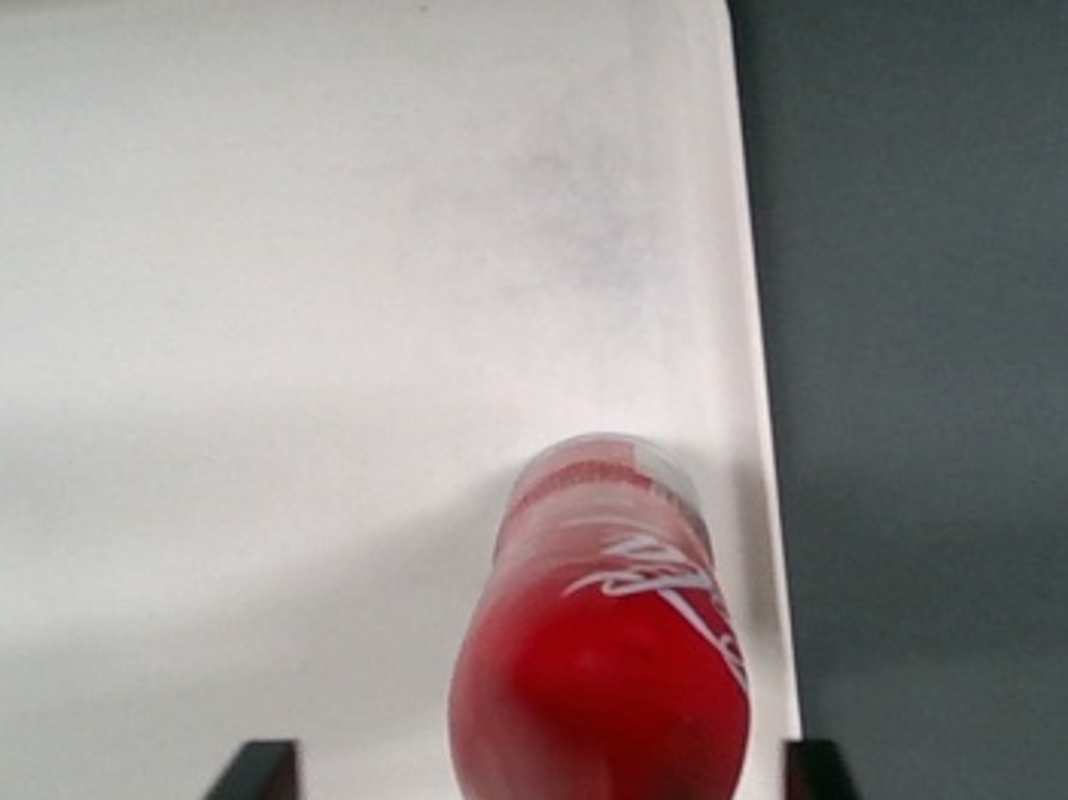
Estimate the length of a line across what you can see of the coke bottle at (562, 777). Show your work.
Real span ≈ 4.2 cm
Edge pixels: (457, 777), (737, 777)
Apparent span = 737 - 457 = 280 px
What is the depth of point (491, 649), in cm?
18.9
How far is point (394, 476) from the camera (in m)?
0.299
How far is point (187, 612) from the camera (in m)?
0.305
